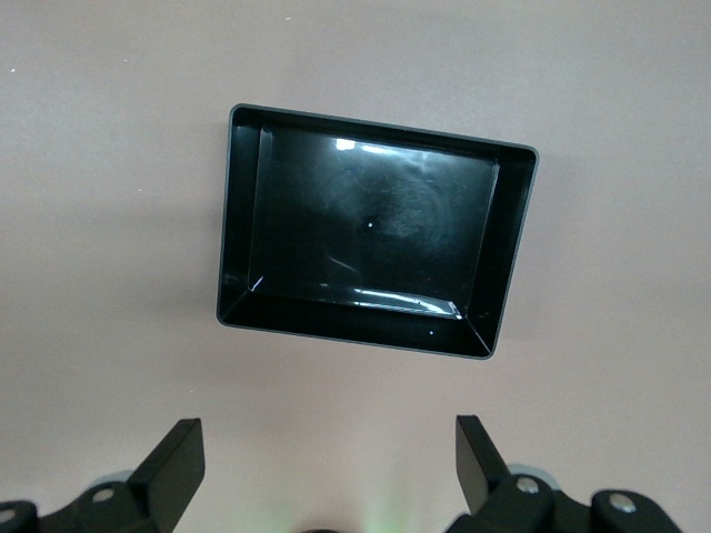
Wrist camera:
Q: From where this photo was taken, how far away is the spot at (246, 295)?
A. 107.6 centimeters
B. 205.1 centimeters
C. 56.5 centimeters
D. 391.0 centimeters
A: C
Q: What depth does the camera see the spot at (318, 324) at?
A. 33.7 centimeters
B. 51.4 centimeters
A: B
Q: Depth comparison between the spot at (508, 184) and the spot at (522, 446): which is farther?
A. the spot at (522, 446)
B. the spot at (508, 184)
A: A
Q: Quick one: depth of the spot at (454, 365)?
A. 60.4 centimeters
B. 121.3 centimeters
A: A
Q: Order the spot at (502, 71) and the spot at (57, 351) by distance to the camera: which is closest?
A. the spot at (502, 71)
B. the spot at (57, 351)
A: A
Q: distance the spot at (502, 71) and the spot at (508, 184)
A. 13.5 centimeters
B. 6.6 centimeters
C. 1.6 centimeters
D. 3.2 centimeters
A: A
